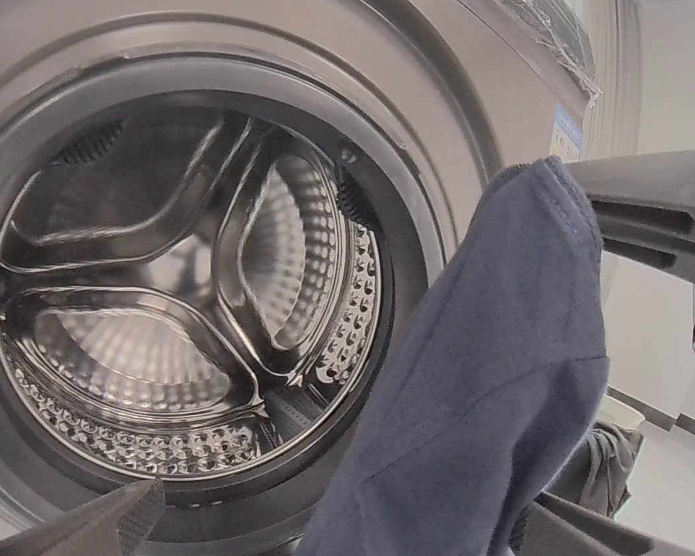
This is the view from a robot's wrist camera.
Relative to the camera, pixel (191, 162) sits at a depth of 38.8 cm.
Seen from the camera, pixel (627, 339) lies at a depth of 179.3 cm.
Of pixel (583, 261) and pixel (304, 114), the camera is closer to pixel (583, 261).
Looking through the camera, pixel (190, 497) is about 23.2 cm away.
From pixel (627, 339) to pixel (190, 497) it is 246.9 cm.
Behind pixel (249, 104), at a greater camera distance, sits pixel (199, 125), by 23.7 cm.
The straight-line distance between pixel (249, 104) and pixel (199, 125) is 29.6 cm.
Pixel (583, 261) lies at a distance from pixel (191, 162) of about 42.2 cm.
